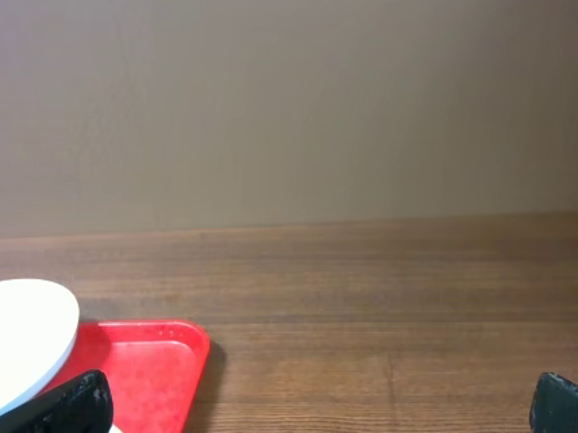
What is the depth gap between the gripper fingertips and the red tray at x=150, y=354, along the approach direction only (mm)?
232 millimetres.
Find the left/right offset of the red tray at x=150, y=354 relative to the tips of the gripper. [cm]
Approximately 15.2 centimetres left.
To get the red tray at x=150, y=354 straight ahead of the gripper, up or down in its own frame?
It's down.
